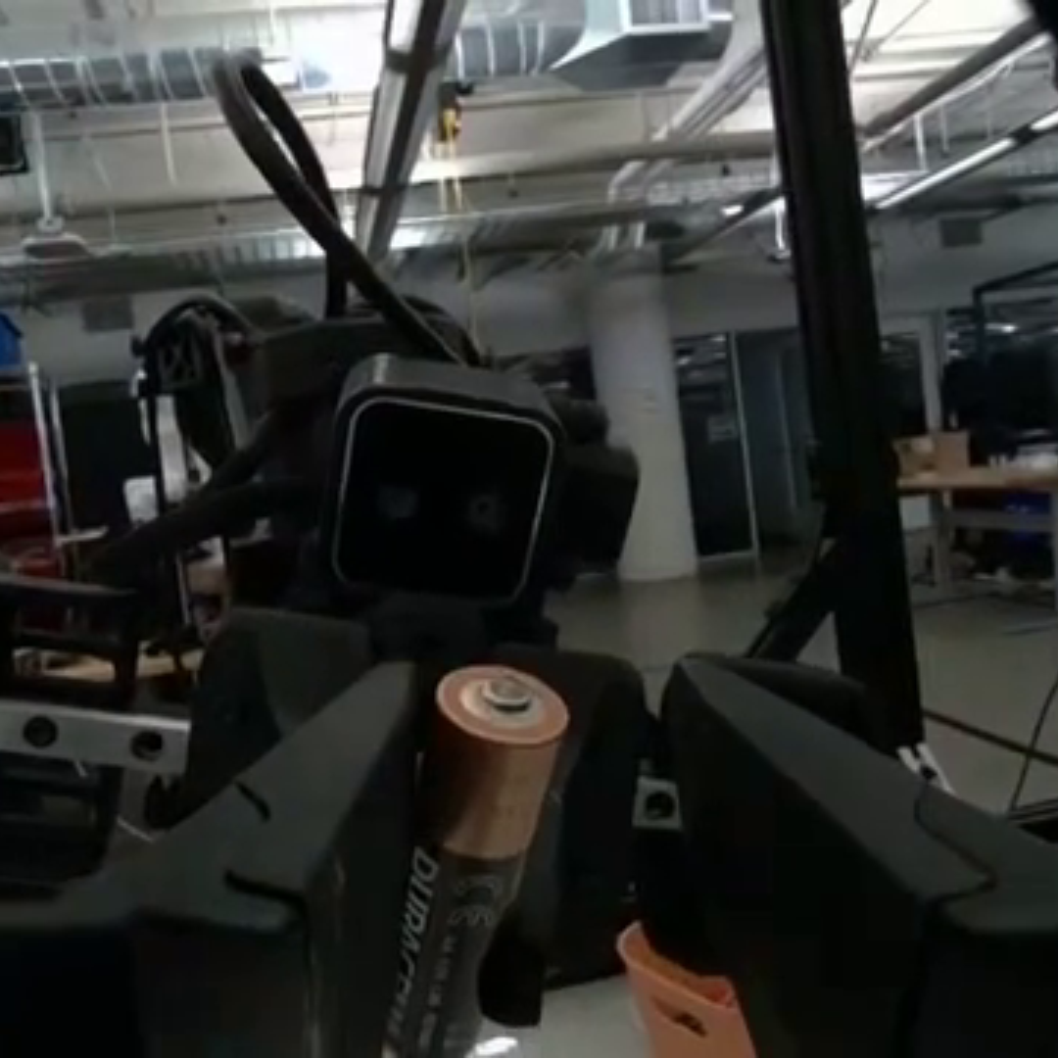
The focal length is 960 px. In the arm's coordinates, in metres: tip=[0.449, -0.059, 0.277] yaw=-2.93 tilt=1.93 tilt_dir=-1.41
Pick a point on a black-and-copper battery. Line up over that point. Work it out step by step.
Black-and-copper battery: at (498, 724)
Where the gripper would land: (538, 703)
Offset right in the image ~ -0.006 m
Offset up in the image ~ -0.012 m
Image right, in the arm's axes = (cos(yaw), sin(yaw)) = (cos(-2.93), sin(-2.93)) = (-0.978, -0.210)
Image up, in the arm's axes = (-sin(yaw), cos(yaw)) = (0.210, -0.978)
Move = offset right * image right + offset up * image up = -0.006 * (-0.978, -0.210) + (-0.012) * (0.210, -0.978) = (0.003, 0.013) m
Goal = tip + move = (0.449, -0.059) + (0.003, 0.013) = (0.452, -0.046) m
Length of the move = sqrt(0.003**2 + 0.013**2) = 0.013 m
Lined up before moving (within 0.02 m)? 0.013 < 0.02, so yes
